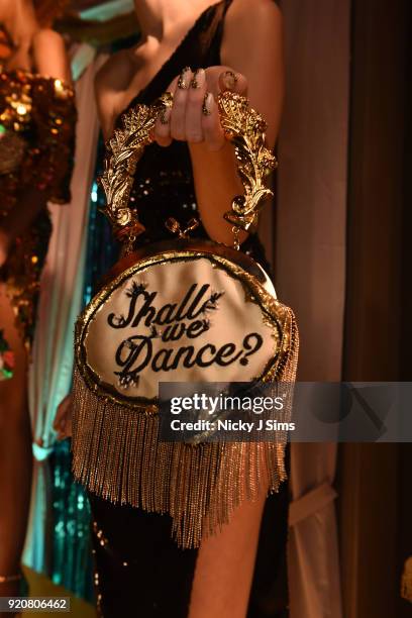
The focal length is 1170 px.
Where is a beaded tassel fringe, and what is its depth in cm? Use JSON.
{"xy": [171, 466], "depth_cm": 114.2}
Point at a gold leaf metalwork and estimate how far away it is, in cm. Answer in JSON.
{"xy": [140, 135], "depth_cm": 124.6}
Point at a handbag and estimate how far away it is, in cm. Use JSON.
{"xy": [177, 342], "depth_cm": 115.8}
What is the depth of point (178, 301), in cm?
117.4
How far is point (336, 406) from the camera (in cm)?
133.1
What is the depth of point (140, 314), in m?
1.18
